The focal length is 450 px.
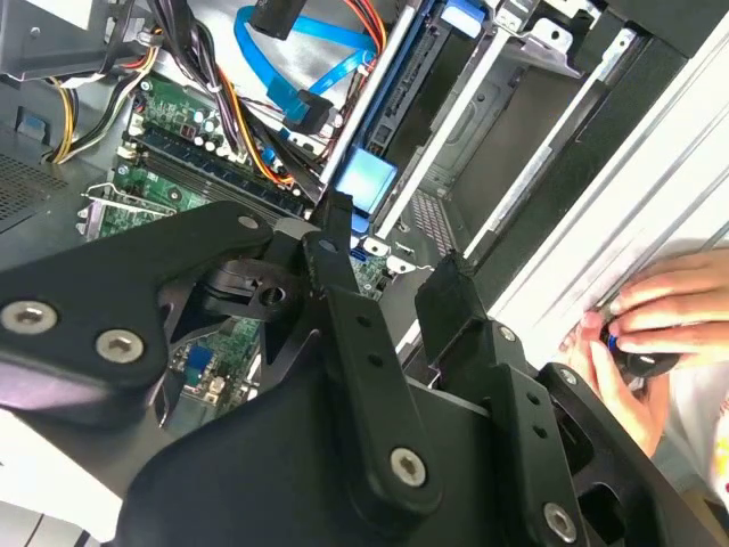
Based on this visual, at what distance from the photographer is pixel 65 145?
13.16 inches

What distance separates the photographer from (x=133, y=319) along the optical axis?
0.07m

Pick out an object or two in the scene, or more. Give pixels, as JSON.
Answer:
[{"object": "blue flat wire", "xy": [329, 79]}]

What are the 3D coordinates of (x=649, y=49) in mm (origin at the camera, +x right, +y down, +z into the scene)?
(111, -85, 172)

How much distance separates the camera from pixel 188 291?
8.7 centimetres

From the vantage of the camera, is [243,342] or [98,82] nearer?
[98,82]

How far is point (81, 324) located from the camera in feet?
0.21

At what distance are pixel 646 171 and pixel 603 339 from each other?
15.0cm

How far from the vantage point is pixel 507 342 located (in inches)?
4.53

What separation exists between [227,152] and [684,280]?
0.38m

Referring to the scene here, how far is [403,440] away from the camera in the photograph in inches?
2.59

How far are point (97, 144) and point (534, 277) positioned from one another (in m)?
0.40

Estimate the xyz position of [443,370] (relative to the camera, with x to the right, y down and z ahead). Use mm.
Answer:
(22, 27, 124)

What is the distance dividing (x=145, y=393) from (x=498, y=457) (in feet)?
0.19

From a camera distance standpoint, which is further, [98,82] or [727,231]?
[727,231]

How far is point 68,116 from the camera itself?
0.32 metres

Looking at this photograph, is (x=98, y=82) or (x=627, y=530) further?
(x=98, y=82)

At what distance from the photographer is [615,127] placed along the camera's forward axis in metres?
0.18
